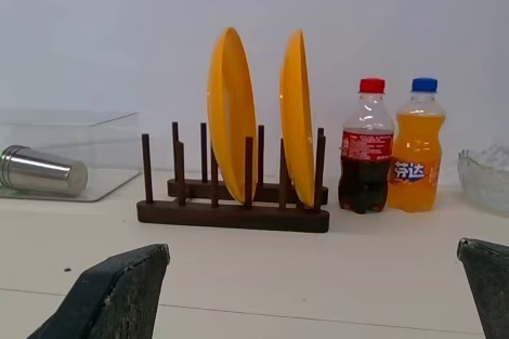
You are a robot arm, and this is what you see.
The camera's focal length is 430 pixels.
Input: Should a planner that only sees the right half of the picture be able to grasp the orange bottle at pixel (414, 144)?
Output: yes
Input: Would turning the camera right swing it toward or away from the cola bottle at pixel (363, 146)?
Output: toward
